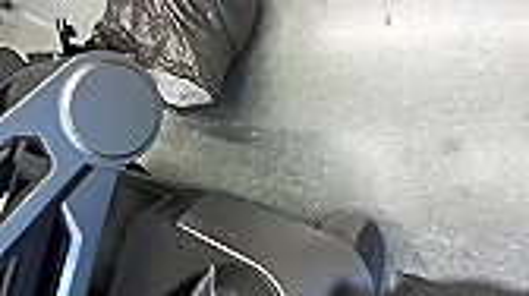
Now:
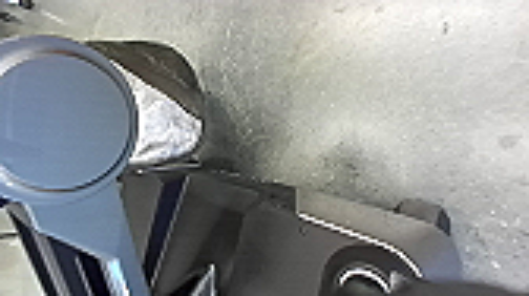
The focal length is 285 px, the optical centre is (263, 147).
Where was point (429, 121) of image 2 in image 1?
[369, 122]
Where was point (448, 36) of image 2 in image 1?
[391, 27]
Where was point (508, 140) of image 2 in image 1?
[451, 144]
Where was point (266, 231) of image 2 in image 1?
[145, 246]
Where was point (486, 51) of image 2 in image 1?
[429, 44]
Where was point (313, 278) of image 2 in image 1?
out of view
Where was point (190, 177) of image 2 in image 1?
hidden
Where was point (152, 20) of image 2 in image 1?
hidden
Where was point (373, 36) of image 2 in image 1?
[316, 29]
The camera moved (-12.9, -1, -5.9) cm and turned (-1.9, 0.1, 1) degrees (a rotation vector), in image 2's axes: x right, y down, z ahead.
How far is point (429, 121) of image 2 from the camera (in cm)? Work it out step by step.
In image 1: (369, 122)
Lens distortion: small
Without the rotation = (369, 122) rotated by (1.9, -0.1, -1) degrees = (368, 111)
Disparity in x = 368 - 429 = -61 px
Pixels from centre = 368 - 263 = 105 px
Depth = (focal length * move right - pixels from centre * move ahead) / disparity = (285 * (-12.9) - 105 * (-5.9)) / (-61) = (-3676.5 - (-619.5)) / (-61) = -3057 / (-61) = 50.1 cm
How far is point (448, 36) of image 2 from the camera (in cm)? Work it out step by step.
In image 1: (391, 27)
Lens distortion: small
Without the rotation = (391, 27) rotated by (1.9, -0.1, -1) degrees = (390, 14)
Disparity in x = 390 - 448 = -58 px
Pixels from centre = 390 - 263 = 127 px
Depth = (focal length * move right - pixels from centre * move ahead) / disparity = (285 * (-12.9) - 127 * (-5.9)) / (-58) = (-3676.5 - (-749.3)) / (-58) = -2927.2 / (-58) = 50.5 cm
